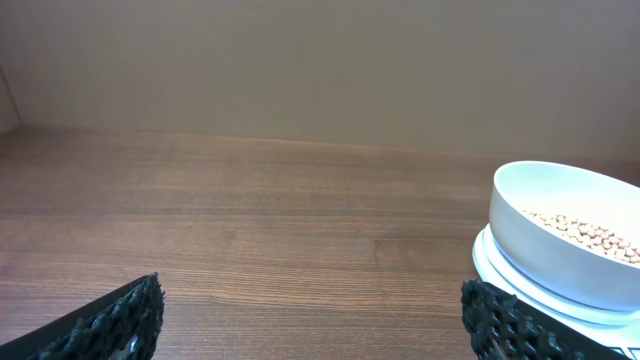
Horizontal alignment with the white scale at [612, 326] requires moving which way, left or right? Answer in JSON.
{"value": "right"}
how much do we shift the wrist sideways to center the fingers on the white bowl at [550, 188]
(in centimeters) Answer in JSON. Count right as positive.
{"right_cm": 25.6}
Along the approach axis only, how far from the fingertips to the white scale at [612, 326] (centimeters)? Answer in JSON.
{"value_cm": 11.6}
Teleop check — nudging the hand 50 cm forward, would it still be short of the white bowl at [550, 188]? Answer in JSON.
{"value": false}
